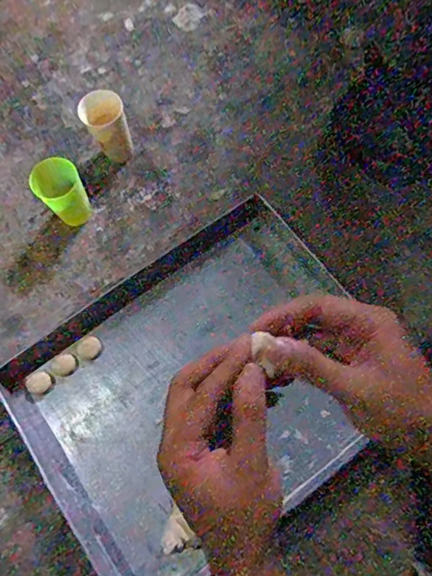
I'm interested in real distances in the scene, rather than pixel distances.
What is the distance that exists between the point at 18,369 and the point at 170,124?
0.52 meters

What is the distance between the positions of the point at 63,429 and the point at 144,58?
28.80 inches

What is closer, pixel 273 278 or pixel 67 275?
pixel 273 278

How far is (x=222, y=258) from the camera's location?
0.75m

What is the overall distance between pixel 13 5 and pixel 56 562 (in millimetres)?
1059

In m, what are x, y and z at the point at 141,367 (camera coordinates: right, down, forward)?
(-0.119, 0.128, 0.720)

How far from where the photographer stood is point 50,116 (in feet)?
2.99

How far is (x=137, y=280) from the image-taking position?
2.547ft

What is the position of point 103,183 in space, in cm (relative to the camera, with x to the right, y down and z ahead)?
(-20.8, -19.2, 85.3)

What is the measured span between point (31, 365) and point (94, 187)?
13.46 inches

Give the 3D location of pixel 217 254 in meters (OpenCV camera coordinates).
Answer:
(0.004, -0.056, 0.755)

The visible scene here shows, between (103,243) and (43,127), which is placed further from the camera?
(43,127)

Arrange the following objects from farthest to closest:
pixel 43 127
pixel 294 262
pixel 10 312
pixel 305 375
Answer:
pixel 43 127 > pixel 10 312 > pixel 294 262 > pixel 305 375

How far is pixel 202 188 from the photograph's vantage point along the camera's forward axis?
82.6 cm

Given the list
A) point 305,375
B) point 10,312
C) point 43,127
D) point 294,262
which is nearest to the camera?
point 305,375

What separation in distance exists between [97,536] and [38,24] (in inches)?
38.64

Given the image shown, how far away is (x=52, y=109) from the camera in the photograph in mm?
915

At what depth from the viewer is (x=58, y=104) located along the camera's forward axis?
36.05 inches

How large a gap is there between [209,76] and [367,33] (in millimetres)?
554

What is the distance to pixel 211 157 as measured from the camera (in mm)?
851

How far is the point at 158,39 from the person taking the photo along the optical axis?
96.1cm

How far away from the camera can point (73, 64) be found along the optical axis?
0.94m

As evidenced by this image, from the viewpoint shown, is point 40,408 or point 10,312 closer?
point 40,408
